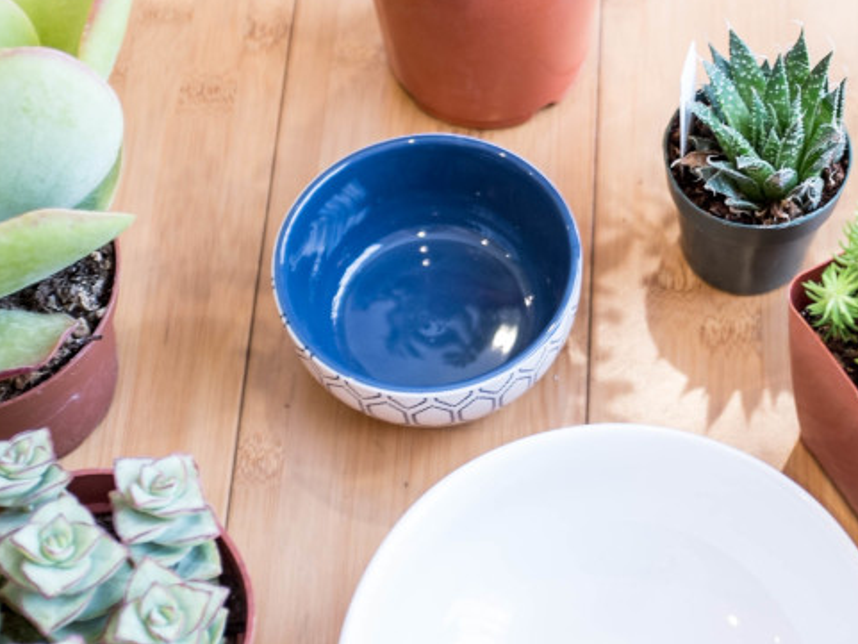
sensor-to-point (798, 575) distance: 68.9 cm
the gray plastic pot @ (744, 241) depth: 73.9 cm
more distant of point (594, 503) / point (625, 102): point (625, 102)
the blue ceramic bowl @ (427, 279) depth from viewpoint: 78.1 cm
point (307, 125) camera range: 82.3 cm
